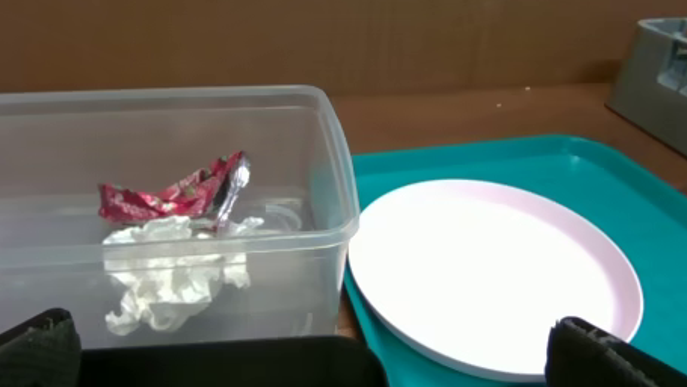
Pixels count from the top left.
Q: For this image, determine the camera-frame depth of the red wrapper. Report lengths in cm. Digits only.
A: 32.3
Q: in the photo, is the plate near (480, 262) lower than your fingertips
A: no
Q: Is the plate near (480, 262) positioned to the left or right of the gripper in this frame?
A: right
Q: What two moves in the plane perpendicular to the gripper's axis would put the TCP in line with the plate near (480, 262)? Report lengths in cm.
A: 11.7 to the right and 14.2 down
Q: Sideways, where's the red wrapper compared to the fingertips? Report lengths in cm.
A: 7.5 to the left
